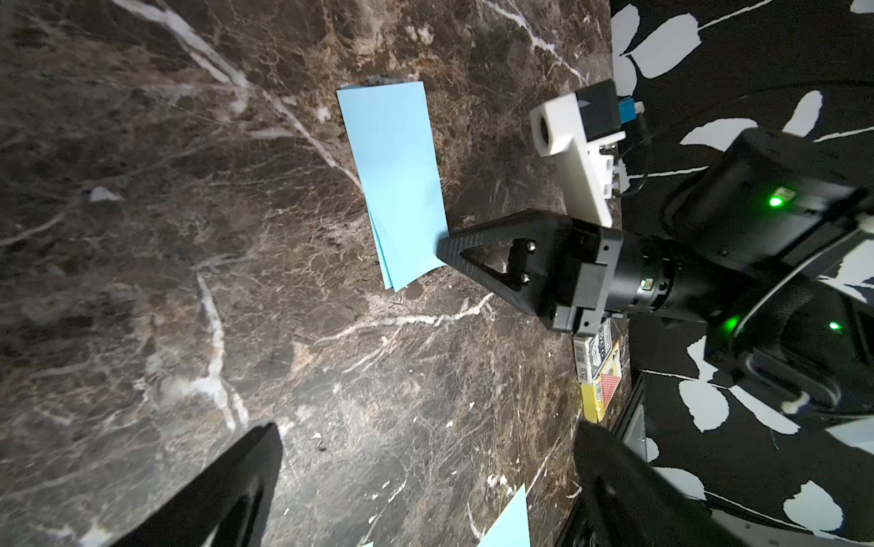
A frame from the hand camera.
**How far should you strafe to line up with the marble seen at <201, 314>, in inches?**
Roughly 3.9 in to the left for the marble seen at <201, 314>.

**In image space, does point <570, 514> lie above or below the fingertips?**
In the image, point <570, 514> is below the fingertips.

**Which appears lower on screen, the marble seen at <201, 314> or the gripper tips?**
The gripper tips are lower in the shot.

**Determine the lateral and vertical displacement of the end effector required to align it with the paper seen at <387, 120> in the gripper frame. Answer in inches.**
To line the gripper up with the paper seen at <387, 120> in its own frame, it should move 1.1 in to the left and 3.0 in up.

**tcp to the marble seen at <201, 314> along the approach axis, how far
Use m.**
About 0.049 m, forward only.

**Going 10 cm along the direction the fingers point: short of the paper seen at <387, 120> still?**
Yep

